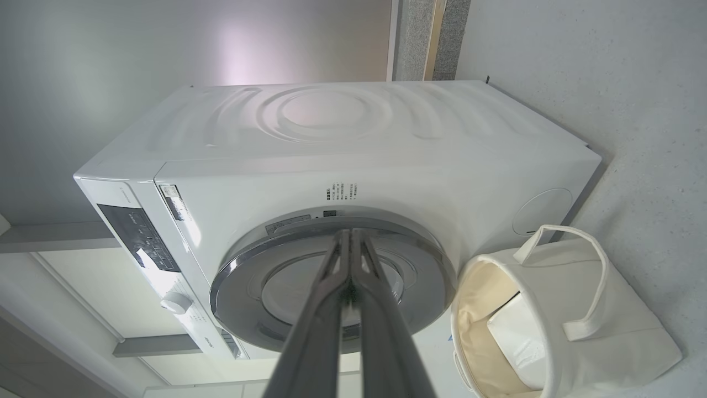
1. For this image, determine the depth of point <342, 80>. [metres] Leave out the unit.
1.226
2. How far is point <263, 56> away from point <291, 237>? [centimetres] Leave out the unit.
100.7
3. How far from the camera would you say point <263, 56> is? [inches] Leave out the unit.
44.4
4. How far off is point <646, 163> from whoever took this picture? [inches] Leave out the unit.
15.2
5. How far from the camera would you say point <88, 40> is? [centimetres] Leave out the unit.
100.3
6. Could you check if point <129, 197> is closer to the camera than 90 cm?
Yes.
